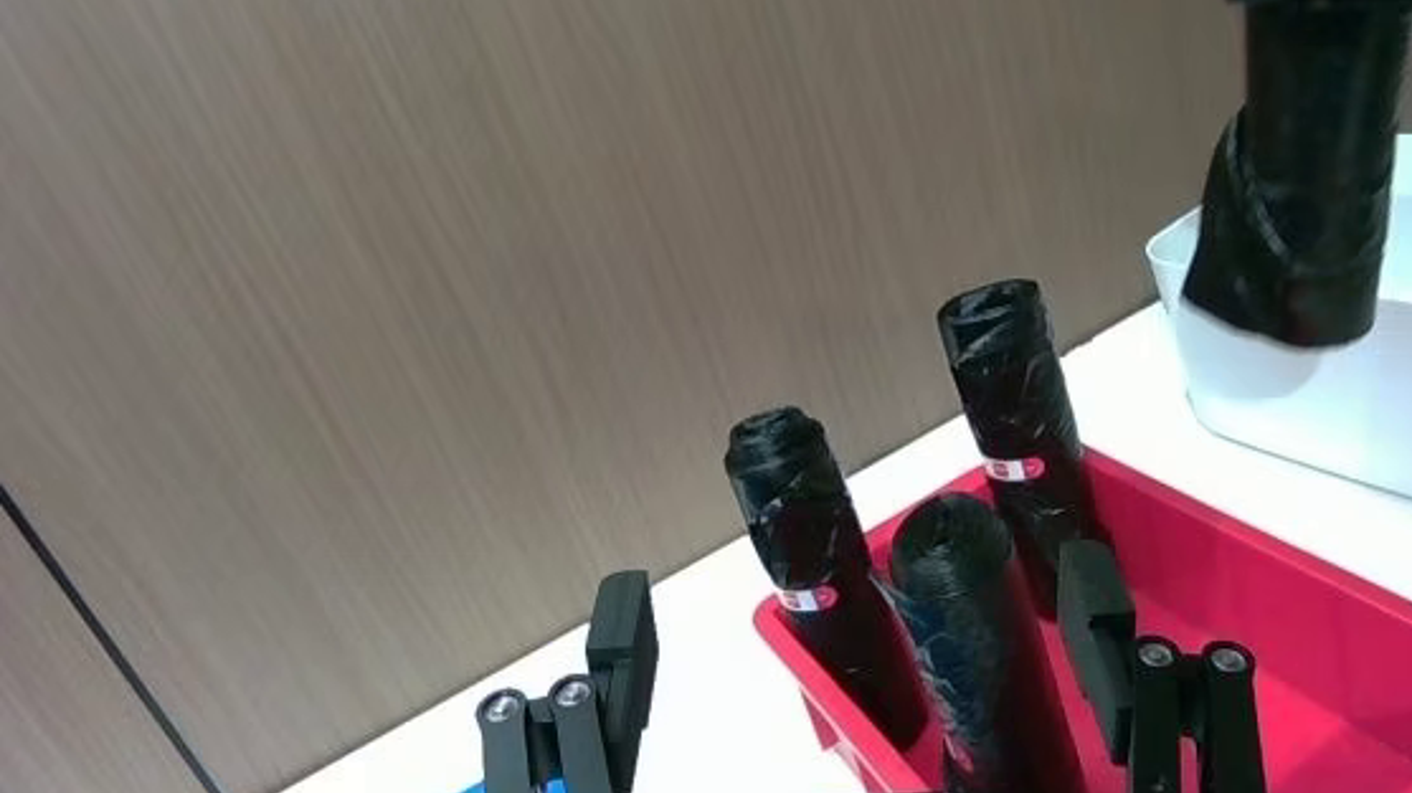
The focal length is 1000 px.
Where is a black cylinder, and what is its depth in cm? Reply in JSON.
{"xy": [964, 659], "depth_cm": 28.7}
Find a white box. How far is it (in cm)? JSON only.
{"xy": [1370, 391], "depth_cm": 46.4}
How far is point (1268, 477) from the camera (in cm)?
52.8
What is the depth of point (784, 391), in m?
0.62
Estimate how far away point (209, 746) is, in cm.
50.4
